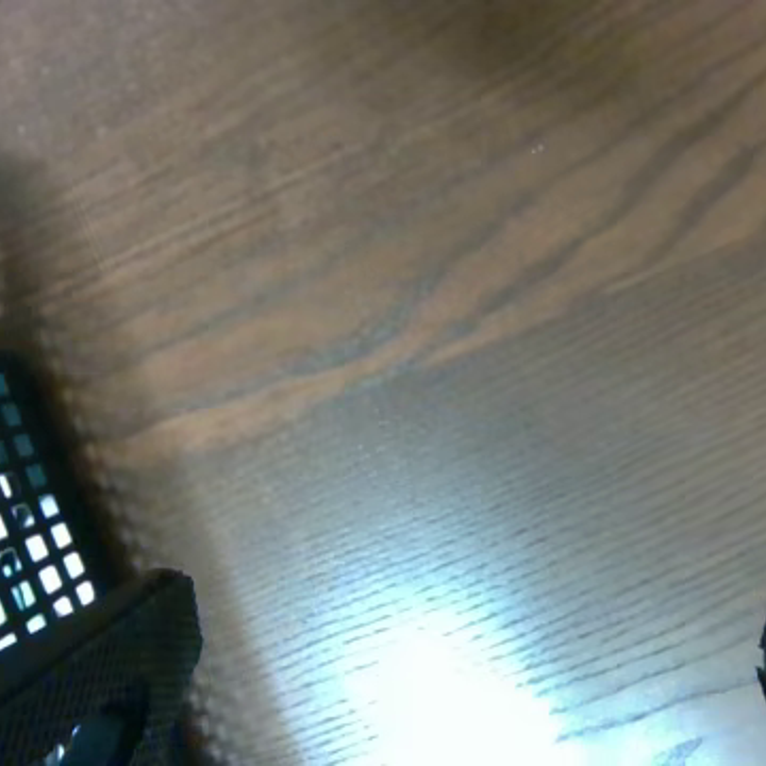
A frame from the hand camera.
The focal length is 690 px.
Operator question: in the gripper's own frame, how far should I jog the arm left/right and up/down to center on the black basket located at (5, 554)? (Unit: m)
Left by 0.16 m, then down by 0.08 m.
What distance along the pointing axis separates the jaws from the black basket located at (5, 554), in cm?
11 cm.
